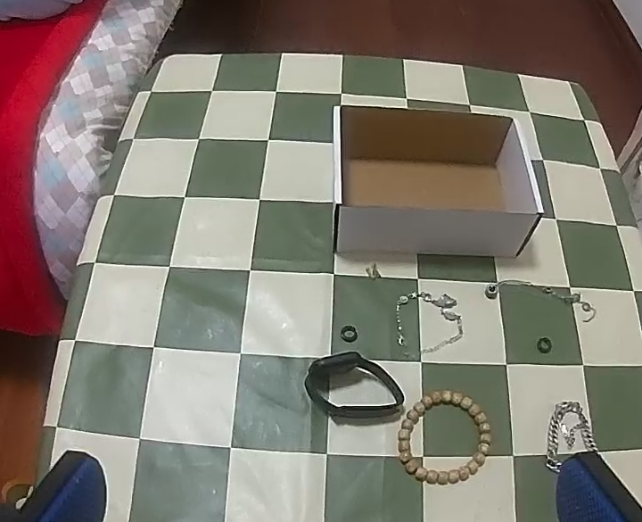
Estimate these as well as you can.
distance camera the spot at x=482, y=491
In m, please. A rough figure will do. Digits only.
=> 0.39
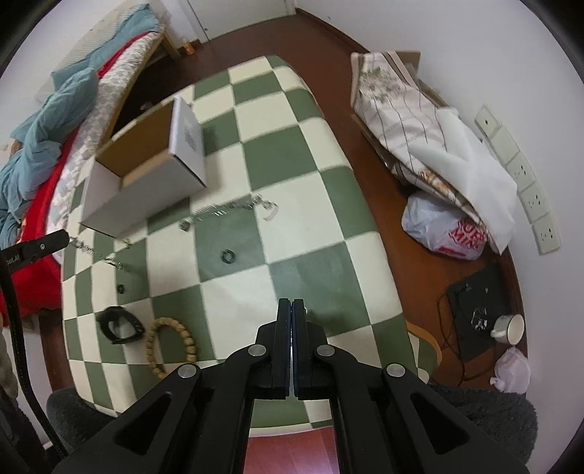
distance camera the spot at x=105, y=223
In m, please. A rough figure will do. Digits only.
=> 0.23
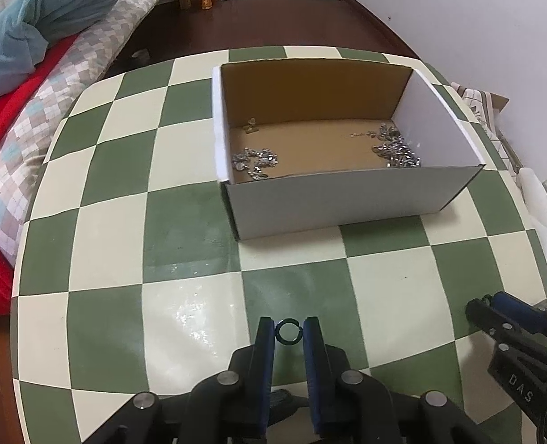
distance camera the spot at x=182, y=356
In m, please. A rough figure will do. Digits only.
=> 0.16
